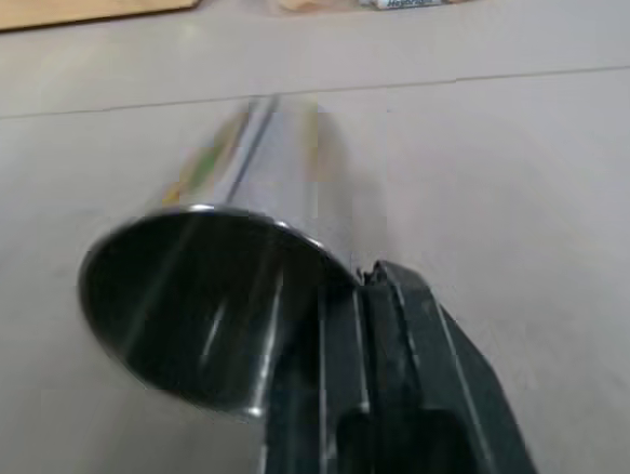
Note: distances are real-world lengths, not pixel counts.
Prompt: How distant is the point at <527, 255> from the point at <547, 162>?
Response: 5.2 cm

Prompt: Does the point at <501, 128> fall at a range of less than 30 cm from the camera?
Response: yes

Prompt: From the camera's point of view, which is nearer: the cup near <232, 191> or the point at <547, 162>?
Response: the cup near <232, 191>

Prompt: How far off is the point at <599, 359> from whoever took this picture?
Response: 10.7 cm

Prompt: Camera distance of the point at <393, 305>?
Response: 6.8 cm

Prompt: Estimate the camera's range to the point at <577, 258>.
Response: 13.2 cm

